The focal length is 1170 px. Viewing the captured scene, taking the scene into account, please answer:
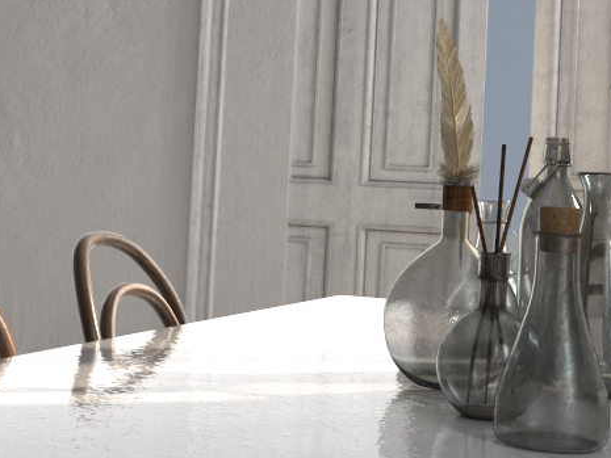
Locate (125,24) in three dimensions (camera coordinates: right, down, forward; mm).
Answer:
(-786, -894, 5029)

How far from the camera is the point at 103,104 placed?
16.6ft

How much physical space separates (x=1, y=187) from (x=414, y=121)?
1.92m

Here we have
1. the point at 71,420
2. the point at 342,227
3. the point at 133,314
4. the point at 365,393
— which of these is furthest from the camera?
the point at 133,314

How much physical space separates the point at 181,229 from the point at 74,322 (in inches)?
26.0

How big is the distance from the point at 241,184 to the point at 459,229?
3.54 metres

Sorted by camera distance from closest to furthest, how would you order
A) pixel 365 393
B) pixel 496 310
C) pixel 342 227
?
1. pixel 496 310
2. pixel 365 393
3. pixel 342 227

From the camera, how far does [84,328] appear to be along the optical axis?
1.67m

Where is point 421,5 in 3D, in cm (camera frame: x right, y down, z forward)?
(46, -89, 462)

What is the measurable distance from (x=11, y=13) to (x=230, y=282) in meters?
1.62

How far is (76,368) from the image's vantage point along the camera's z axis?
1348mm

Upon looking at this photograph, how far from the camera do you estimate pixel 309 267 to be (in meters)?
4.78

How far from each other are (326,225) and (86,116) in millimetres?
1208

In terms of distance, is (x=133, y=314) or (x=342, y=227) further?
(x=133, y=314)

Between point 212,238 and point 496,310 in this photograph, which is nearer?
point 496,310

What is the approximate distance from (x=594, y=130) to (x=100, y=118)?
2098mm

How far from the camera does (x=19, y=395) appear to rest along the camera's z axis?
1.15 metres

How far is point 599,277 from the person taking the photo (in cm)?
132

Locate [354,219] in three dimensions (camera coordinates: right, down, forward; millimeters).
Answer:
(195, -38, 4699)

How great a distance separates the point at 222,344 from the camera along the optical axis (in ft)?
5.35

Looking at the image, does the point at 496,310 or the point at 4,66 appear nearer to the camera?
the point at 496,310

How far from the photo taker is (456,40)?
4.56 metres

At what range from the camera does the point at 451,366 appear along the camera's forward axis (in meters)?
1.14
